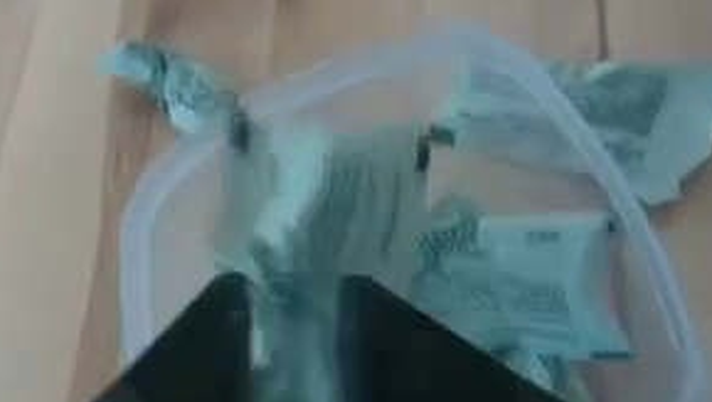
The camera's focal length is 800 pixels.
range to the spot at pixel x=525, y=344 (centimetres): 13.4
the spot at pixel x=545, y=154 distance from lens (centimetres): 18.8
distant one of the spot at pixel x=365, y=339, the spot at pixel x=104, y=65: spot at pixel x=104, y=65
